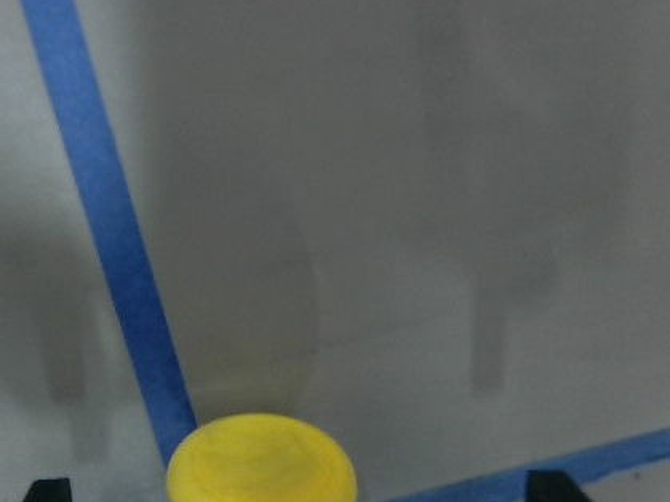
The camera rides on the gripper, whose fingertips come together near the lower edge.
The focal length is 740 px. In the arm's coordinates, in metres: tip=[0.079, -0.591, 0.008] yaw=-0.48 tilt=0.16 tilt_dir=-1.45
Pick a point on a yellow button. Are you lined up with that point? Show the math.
Yellow button: pixel (259, 483)
Going straight down, the gripper lands at: (292, 492)
Offset right in the picture ≈ -0.007 m
Offset up in the picture ≈ 0.010 m
Picture right, in the arm's axes = (cos(yaw), sin(yaw)) = (cos(-0.48), sin(-0.48)) = (0.887, -0.462)
Picture up, in the arm's axes = (-sin(yaw), cos(yaw)) = (0.462, 0.887)
Move = offset right * picture right + offset up * picture up = -0.007 * (0.887, -0.462) + 0.010 * (0.462, 0.887) = (-0.002, 0.012) m
New position = tip + move = (0.079, -0.591) + (-0.002, 0.012) = (0.077, -0.579) m
Length of the move = sqrt((-0.002)^2 + 0.012^2) = 0.012 m
Lined up (within 0.02 m)? 0.012 < 0.02, so yes
